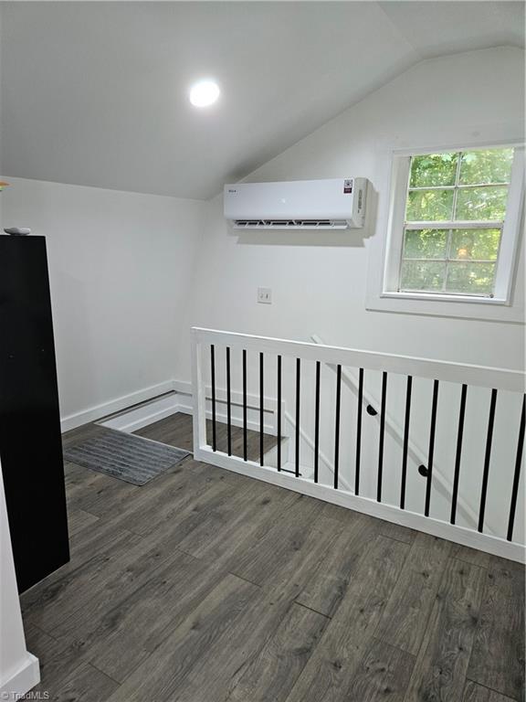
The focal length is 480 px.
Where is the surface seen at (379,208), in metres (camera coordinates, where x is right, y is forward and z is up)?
(0.75, 3.11, 0.92)

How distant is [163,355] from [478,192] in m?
2.61

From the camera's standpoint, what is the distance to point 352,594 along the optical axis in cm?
190

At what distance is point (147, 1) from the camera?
69.2 inches

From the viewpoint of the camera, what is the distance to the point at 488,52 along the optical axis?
2668mm

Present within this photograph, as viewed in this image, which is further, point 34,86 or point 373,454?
point 373,454

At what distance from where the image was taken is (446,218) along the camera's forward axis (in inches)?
122

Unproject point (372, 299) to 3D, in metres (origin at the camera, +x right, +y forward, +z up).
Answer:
(0.74, 3.24, 0.35)

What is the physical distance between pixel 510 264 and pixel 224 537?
2.22 m

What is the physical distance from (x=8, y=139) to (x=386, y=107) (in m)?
2.17

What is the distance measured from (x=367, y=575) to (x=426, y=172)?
2.45 meters

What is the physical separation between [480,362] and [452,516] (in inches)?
44.3

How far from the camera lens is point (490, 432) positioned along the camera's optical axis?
2104 millimetres

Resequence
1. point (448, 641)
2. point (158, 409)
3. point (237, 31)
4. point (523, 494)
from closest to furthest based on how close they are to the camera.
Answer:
point (448, 641) → point (237, 31) → point (523, 494) → point (158, 409)

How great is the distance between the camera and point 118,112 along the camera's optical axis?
228 centimetres

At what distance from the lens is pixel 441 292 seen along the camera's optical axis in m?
3.17

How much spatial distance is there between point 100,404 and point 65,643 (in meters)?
2.05

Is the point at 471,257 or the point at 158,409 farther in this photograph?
the point at 158,409

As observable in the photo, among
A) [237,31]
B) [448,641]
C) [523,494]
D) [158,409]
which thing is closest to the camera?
[448,641]

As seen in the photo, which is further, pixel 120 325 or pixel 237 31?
pixel 120 325

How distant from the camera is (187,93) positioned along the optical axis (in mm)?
2346

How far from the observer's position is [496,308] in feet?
9.46

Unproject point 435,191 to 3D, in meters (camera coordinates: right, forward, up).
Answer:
(1.11, 3.11, 1.03)
